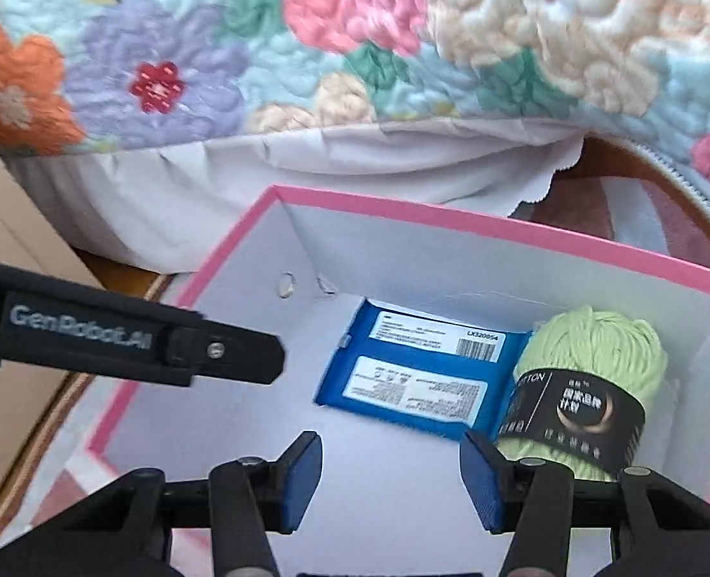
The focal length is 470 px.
I want to know how far the spot at <554, 102> is from the camera. Use cm. Answer: 21.8cm
What's the z-distance of the floral quilted bedspread @ <459, 6> from the camera (cm)? Answer: 19.4cm
For this image, determine the depth of the spot at <643, 415>. Use cm. Answer: 19.3cm
